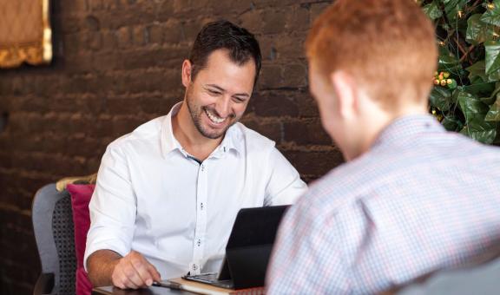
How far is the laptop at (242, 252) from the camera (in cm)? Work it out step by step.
Edges: (184, 277), (288, 205)
Actual span: about 27.2 cm
Apparent span = sqrt((288 - 184)^2 + (277 - 205)^2) = 126 px
Focal length: about 780 px
Distance = focal length * actual span / apparent span = 780 * 27.2 / 126 = 168.4 cm
